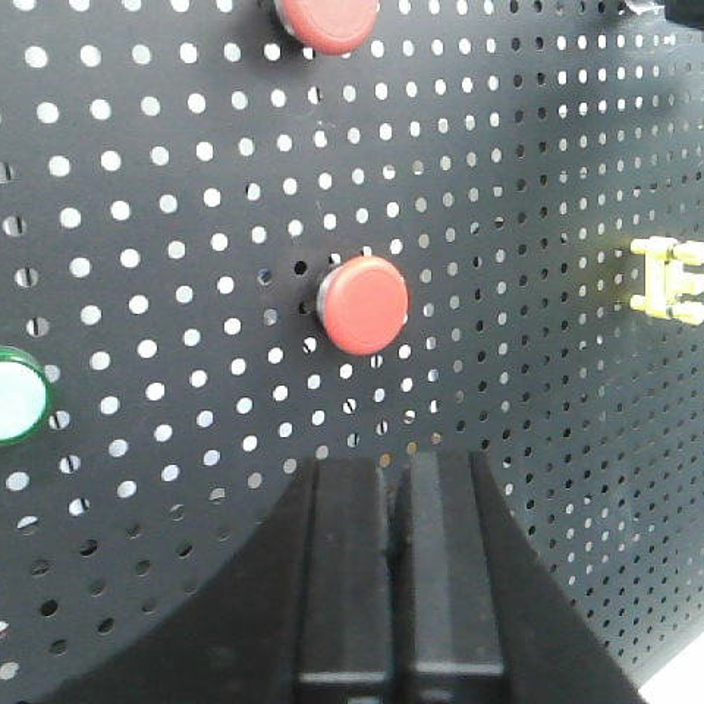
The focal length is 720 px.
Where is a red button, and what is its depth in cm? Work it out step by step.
Location: (364, 294)
Edges: (363, 257), (363, 354)
Size in the image = 354 - 257 = 97 px
Actual size ≈ 3.7 cm
Depth = focal length * actual size / size in the image = 720 * 3.7 / 97 = 27.5 cm
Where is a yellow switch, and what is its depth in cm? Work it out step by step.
Location: (663, 301)
Edges: (666, 319), (670, 238)
Size in the image = sqrt((670 - 666)^2 + (319 - 238)^2) = 81 px
Actual size ≈ 4.3 cm
Depth = focal length * actual size / size in the image = 720 * 4.3 / 81 = 38.2 cm
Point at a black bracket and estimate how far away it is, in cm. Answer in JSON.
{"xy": [335, 609], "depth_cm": 7.7}
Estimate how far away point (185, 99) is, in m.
0.25
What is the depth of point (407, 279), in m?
0.32
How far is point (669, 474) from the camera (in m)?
0.48
